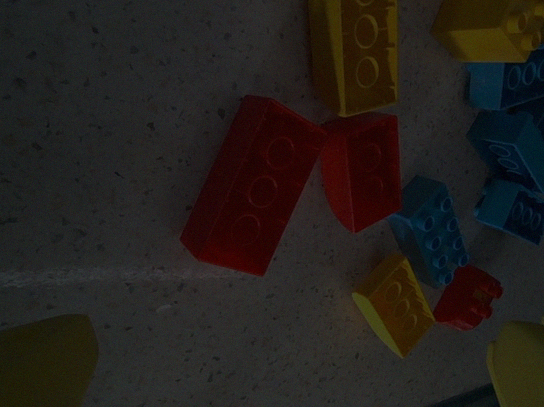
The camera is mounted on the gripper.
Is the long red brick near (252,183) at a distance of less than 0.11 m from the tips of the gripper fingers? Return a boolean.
True

